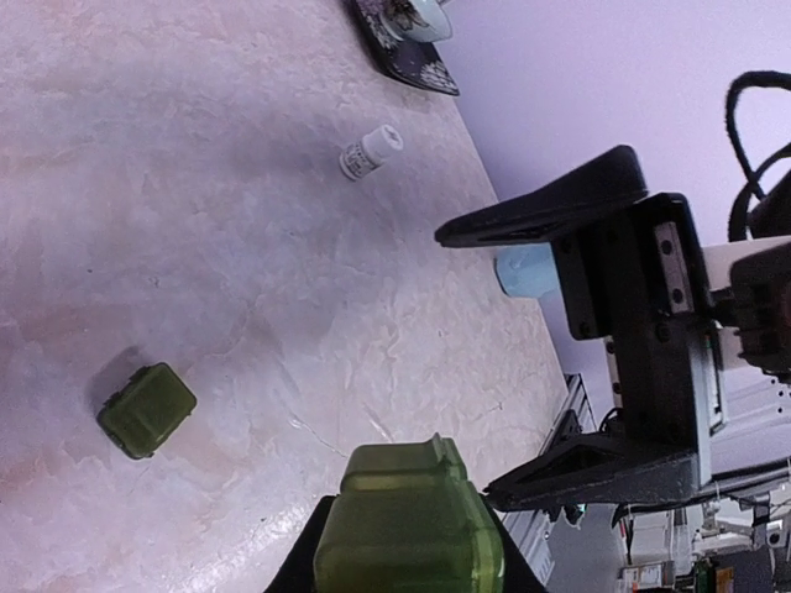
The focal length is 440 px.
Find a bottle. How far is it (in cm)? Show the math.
Location: (366, 155)
Endpoints: (341, 170), (398, 135)
Apparent size = √((398 − 341)² + (170 − 135)²) = 67 px
Actual size ≈ 5.6 cm
Depth = focal length × actual size / apparent size = 440 × 5.6 / 67 = 36.8 cm
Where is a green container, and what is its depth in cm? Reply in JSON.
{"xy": [410, 528], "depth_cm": 6.4}
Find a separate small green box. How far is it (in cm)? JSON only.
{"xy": [150, 408], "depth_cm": 16.2}
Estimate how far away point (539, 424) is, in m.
0.522
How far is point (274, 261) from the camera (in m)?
0.272
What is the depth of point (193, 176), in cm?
23.8
